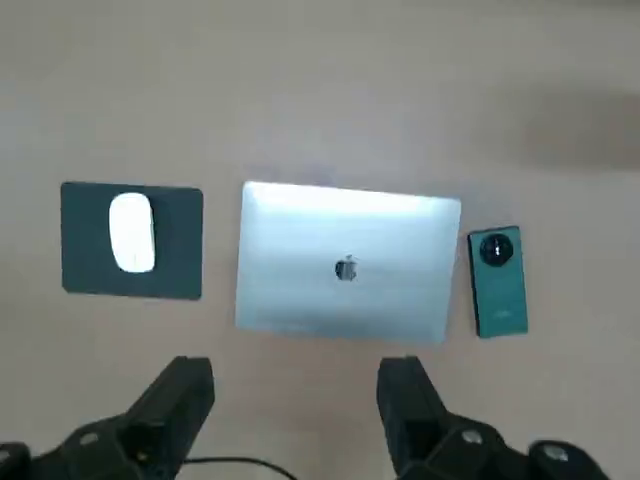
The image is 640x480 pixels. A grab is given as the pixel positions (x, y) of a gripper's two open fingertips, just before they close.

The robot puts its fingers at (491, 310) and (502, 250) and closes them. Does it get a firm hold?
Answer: No

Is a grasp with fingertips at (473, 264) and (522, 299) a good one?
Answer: No

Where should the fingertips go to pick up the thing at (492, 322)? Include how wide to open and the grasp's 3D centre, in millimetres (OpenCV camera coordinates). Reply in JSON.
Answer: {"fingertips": [[466, 285], [529, 278]], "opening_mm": 90, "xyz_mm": [251, 54, 553]}

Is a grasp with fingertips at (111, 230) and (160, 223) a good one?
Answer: Yes

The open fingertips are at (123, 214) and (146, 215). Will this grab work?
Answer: No

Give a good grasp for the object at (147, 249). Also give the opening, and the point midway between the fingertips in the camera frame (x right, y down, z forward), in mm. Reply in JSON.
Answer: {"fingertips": [[106, 217], [163, 213]], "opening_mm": 83, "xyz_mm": [-268, -42, 548]}

